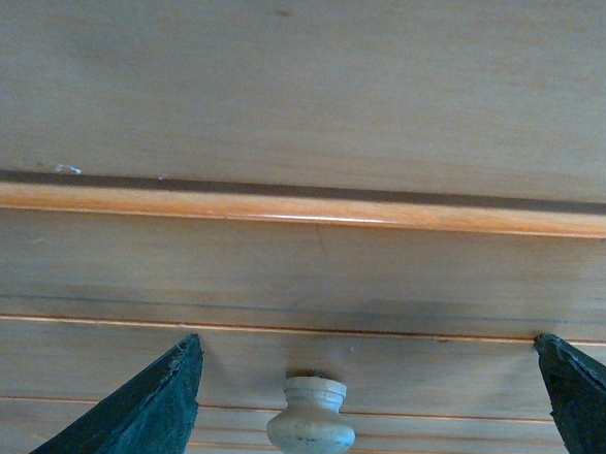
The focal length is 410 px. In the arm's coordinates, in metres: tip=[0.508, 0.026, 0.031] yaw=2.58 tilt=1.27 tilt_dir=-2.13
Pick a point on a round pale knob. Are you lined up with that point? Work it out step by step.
Round pale knob: at (311, 421)
Going straight down, the gripper lands at: (363, 344)
Gap right in the image ≈ -0.012 m
Gap up in the image ≈ -0.010 m
Image right, in the arm's axes = (cos(yaw), sin(yaw)) = (cos(2.58), sin(2.58)) = (-0.846, 0.533)
Image up, in the arm's axes = (-sin(yaw), cos(yaw)) = (-0.533, -0.846)
Move = gap right × image right + gap up × image up = -0.012 × (-0.846, 0.533) + (-0.010) × (-0.533, -0.846) = (0.015, 0.002) m
Goal = tip + move = (0.508, 0.026) + (0.015, 0.002) = (0.523, 0.028) m
Length of the move = √(0.015² + 0.002²) = 0.015 m
Lined up (within 0.02 m)? 0.015 < 0.02, so yes
